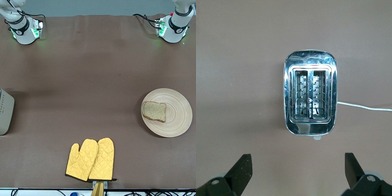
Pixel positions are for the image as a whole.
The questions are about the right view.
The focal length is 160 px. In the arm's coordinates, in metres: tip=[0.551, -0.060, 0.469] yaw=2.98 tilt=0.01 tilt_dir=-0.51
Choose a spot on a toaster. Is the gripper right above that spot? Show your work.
Toaster: pixel (310, 98)
Going straight down, the gripper lands at: (305, 104)
Gap right in the image ≈ 0.015 m
Gap up in the image ≈ 0.028 m
Image right, in the arm's axes = (cos(yaw), sin(yaw)) = (cos(2.98), sin(2.98)) = (-0.987, 0.161)
Image up, in the arm's axes = (-sin(yaw), cos(yaw)) = (-0.161, -0.987)
Move = gap right × image right + gap up × image up = 0.015 × (-0.987, 0.161) + 0.028 × (-0.161, -0.987) = (-0.019, -0.025) m
Goal = tip + move = (0.551, -0.060) + (-0.019, -0.025) = (0.532, -0.085) m
Distance to move = √((-0.019)² + (-0.025)²) = 0.031 m
Lined up (within 0.02 m)? 0.031 ≥ 0.02, so no
